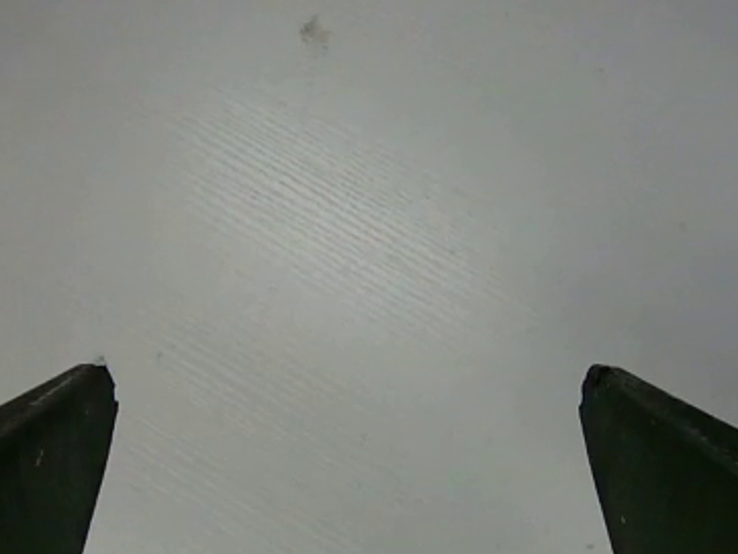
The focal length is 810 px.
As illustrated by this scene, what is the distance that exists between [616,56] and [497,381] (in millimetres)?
164

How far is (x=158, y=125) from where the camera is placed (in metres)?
0.404

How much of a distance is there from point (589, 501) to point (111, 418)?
0.774 ft

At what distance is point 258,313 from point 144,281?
2.35 inches

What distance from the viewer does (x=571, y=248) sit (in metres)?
0.360

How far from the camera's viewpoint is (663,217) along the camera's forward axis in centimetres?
35.8

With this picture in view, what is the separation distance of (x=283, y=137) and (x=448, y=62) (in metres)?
0.088

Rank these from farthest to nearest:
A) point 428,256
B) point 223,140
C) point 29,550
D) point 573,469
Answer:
point 223,140, point 428,256, point 573,469, point 29,550

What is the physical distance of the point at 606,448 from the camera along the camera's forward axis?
0.136 metres

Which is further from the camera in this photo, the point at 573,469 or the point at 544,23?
the point at 544,23

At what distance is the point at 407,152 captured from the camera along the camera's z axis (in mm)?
382

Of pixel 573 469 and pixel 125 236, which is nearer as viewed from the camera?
pixel 573 469

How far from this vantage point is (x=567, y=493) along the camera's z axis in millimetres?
333

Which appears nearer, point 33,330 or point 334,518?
point 334,518

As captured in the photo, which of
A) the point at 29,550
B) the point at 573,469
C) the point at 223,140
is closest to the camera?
the point at 29,550

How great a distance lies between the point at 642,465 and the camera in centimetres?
11.8

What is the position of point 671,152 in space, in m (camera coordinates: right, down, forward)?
(0.136, -0.056, 0.365)

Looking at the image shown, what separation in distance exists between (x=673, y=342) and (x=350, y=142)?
0.562 feet

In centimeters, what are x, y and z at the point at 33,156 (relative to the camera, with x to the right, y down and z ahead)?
(-17.3, -6.2, 40.9)

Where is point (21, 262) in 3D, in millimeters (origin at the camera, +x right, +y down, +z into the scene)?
(-172, -7, 393)

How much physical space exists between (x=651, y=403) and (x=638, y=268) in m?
0.246

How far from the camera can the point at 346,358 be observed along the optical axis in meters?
0.360

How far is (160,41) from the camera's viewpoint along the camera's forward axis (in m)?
0.417
